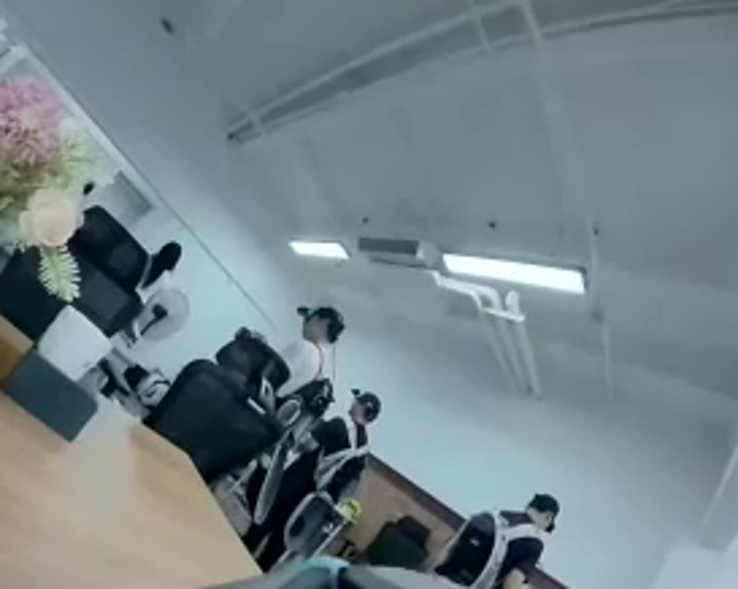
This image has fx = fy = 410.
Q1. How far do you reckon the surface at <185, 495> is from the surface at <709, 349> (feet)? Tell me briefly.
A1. About 11.4 ft.

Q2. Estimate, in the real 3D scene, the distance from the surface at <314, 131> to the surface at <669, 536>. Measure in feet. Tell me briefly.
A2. Looks like 15.7 ft.

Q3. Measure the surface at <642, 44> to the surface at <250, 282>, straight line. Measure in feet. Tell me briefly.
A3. About 17.1 ft, straight-line.

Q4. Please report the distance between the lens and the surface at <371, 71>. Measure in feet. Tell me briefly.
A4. Depth: 10.6 ft.

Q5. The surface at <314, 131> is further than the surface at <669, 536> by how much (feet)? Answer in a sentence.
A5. It's 6.4 ft deeper.

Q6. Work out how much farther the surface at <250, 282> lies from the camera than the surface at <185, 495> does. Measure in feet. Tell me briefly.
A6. 16.8 ft behind.

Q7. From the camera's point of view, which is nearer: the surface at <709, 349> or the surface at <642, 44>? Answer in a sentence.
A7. Pretty sure it's the surface at <642, 44>.

